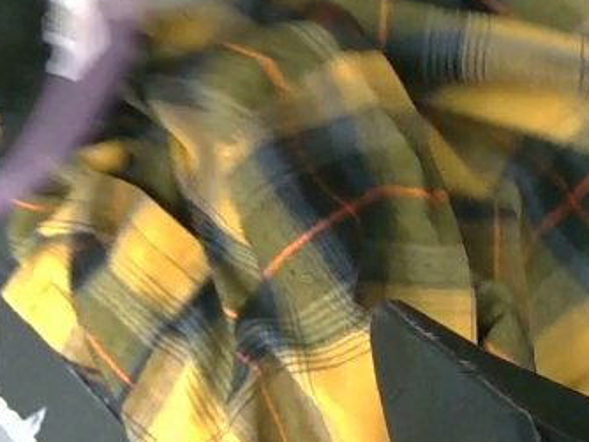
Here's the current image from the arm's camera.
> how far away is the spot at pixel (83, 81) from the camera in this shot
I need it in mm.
253
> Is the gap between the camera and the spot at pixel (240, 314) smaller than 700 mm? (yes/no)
Yes
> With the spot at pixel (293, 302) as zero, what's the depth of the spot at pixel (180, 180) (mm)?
75
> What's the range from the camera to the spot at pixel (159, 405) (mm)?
311
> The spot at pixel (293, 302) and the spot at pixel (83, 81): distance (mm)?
116
